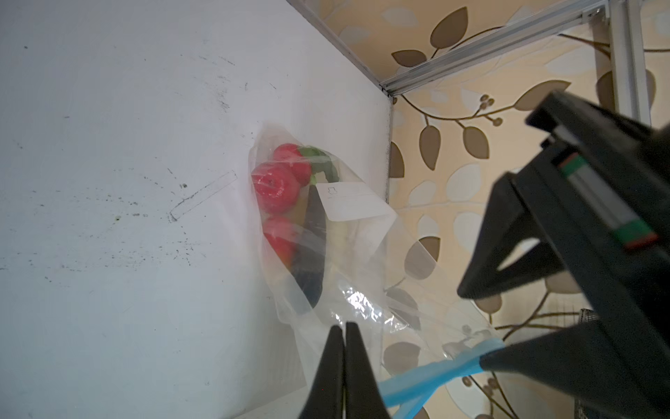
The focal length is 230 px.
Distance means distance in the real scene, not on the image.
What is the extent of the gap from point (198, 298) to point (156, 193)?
0.393 feet

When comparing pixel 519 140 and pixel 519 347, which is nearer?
pixel 519 347

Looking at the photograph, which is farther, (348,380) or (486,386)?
(486,386)

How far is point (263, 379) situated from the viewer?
0.33 metres

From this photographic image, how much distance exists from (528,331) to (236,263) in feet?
1.62

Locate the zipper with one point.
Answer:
(435, 374)

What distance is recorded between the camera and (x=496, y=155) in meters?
0.49

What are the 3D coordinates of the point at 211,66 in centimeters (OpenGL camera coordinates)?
(-16.5, 16.1, -29.4)

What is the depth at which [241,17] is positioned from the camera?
0.33m

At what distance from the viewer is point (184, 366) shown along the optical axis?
260mm

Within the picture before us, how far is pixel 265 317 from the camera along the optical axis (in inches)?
13.18

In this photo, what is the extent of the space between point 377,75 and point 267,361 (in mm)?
661

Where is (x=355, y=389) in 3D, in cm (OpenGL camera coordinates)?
(0.3, -4.6, -6.3)

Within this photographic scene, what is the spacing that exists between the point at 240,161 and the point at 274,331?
235 mm

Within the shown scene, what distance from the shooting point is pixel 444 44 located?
21.20 inches

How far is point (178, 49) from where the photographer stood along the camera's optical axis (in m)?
0.27

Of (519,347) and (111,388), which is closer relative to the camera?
(519,347)

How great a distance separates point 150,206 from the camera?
244mm
